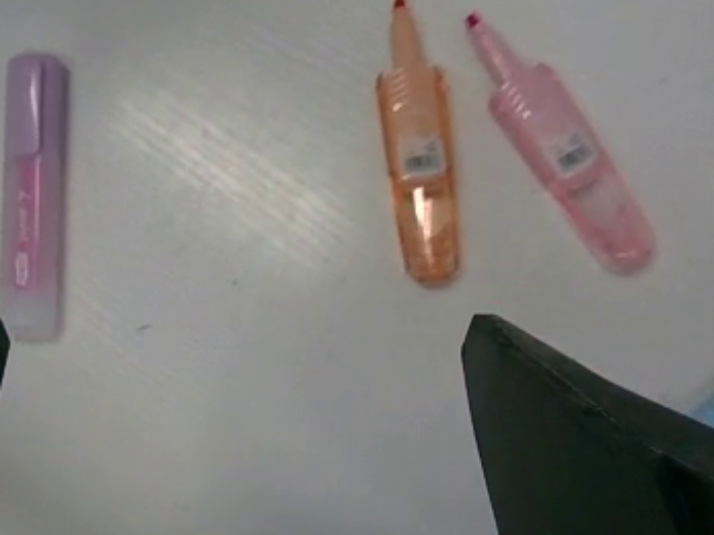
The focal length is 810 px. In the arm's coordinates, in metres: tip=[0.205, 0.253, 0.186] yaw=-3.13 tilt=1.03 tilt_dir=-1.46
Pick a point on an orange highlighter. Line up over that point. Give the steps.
Orange highlighter: pixel (414, 116)
Spot straight below the gripper: (319, 341)
Offset right in the image ≈ 0.039 m
Offset up in the image ≈ 0.086 m
Image right, in the arm's axes = (cos(yaw), sin(yaw)) = (cos(-3.13), sin(-3.13)) = (-1.000, -0.012)
Image up, in the arm's axes = (-sin(yaw), cos(yaw)) = (0.012, -1.000)
Move = offset right × image right + offset up × image up = 0.039 × (-1.000, -0.012) + 0.086 × (0.012, -1.000) = (-0.038, -0.086) m
Goal = tip + move = (0.205, 0.253) + (-0.038, -0.086) = (0.167, 0.167) m
Length of the move = √((-0.038)² + (-0.086)²) = 0.094 m
Lined up before moving (within 0.02 m)? 0.094 ≥ 0.02, so no
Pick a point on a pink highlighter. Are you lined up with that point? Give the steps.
Pink highlighter: pixel (533, 105)
Spot straight below the gripper: (319, 341)
Offset right in the image ≈ 0.083 m
Offset up in the image ≈ 0.088 m
Image right, in the arm's axes = (cos(yaw), sin(yaw)) = (cos(-3.13), sin(-3.13)) = (-1.000, -0.012)
Image up, in the arm's axes = (-sin(yaw), cos(yaw)) = (0.012, -1.000)
Move = offset right × image right + offset up × image up = 0.083 × (-1.000, -0.012) + 0.088 × (0.012, -1.000) = (-0.082, -0.089) m
Goal = tip + move = (0.205, 0.253) + (-0.082, -0.089) = (0.123, 0.164) m
Length of the move = √((-0.082)² + (-0.089)²) = 0.121 m
Lined up (within 0.02 m)? 0.121 ≥ 0.02, so no
